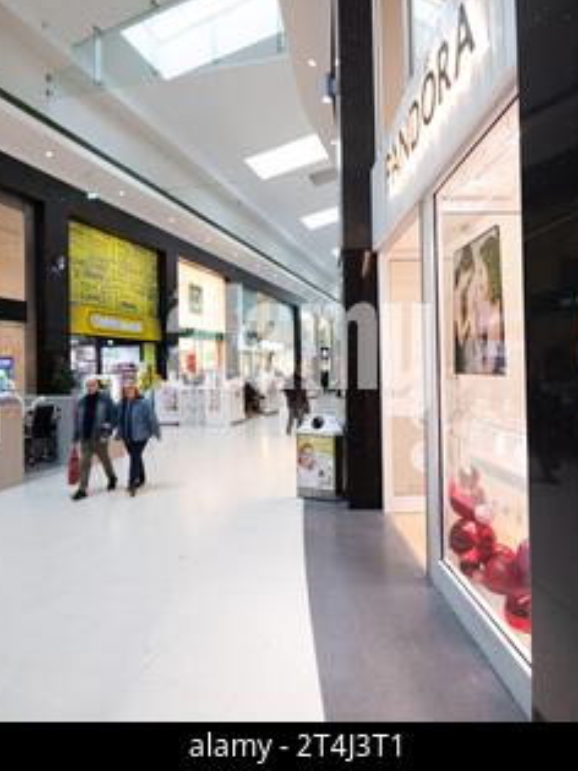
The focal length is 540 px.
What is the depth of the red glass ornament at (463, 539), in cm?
323.4
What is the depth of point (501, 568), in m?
2.766
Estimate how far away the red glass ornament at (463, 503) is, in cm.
329.9
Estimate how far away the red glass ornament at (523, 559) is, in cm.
259.9
